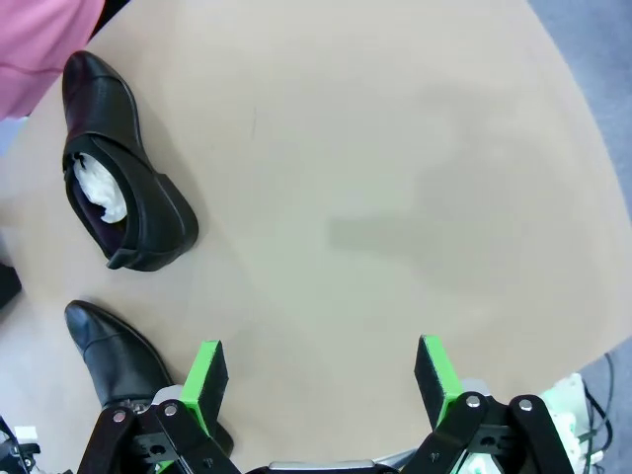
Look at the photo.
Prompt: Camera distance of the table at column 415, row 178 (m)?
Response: around 0.291 m

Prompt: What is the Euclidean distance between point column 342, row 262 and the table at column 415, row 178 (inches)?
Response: around 3.8 in

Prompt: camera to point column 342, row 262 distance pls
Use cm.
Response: around 31.7 cm

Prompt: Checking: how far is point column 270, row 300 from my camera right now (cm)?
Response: around 33.8 cm

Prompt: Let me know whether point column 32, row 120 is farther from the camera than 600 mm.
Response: nope

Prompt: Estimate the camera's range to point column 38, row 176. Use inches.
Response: around 14.8 in

